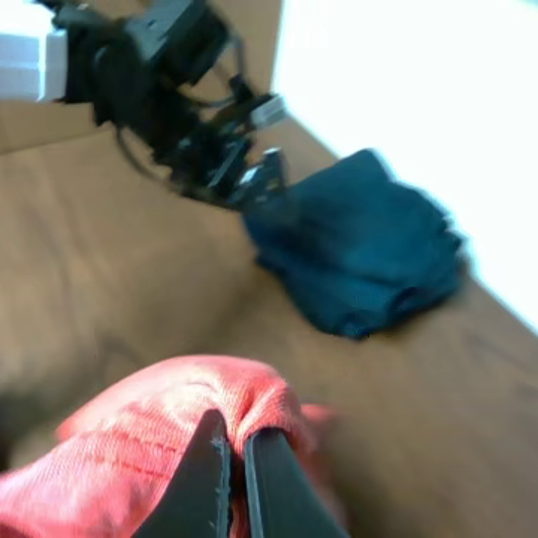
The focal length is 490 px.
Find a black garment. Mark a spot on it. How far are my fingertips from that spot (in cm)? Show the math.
Where the fingertips would meet: at (232, 444), depth ~ 9.5 cm
Black garment: at (359, 245), depth ~ 67.0 cm
Ahead = object depth - fingertip depth = 67.0 - 9.5 = 57.5 cm
Right of the fingertips ~ 17.4 cm
Down from the fingertips ~ -6.4 cm
Total distance = sqrt(ahead**2 + right**2 + down**2) = sqrt(57.5**2 + 17.4**2 + (-6.4)**2) = 60.4 cm
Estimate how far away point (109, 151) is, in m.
0.949
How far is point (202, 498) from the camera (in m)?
0.061
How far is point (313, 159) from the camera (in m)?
0.971
